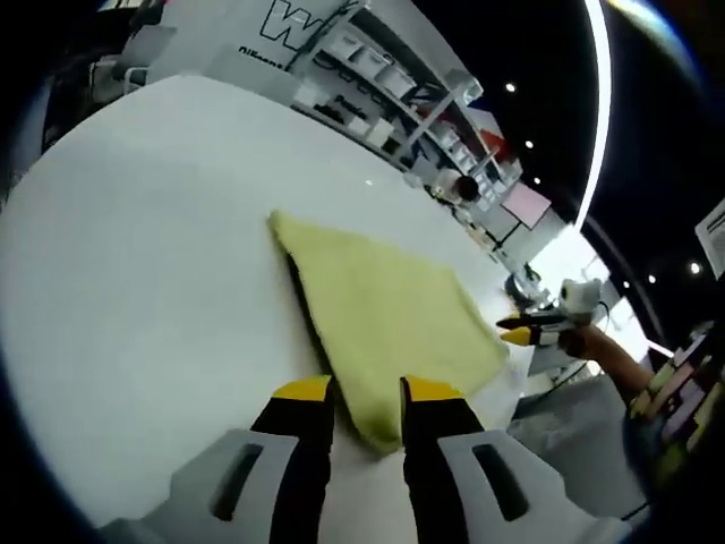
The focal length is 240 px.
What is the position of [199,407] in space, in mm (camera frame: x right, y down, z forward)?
(-80, 65, 79)

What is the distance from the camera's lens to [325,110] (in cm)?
186.9

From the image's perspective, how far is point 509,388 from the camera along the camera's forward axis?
0.298 metres

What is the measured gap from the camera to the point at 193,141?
218mm

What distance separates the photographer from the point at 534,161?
13.552ft

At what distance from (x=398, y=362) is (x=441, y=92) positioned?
3.239 metres

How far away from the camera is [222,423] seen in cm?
8.2

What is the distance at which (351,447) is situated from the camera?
0.374 ft

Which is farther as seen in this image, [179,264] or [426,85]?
[426,85]

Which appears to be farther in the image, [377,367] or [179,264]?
[377,367]

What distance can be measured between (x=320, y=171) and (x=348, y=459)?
0.432 m

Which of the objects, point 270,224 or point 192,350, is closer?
point 192,350

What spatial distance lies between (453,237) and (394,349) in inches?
29.51

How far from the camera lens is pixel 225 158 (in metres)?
0.243

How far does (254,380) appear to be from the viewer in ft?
0.362

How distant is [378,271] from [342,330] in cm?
11.5

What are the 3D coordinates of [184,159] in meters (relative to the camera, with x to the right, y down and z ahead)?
(-0.203, -0.124, 0.186)
